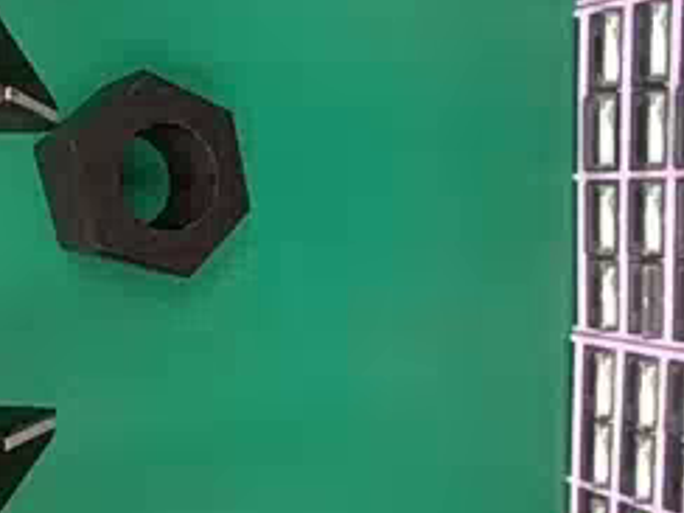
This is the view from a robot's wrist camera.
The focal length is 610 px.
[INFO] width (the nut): 9.2 centimetres
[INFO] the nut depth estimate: 29.7 centimetres
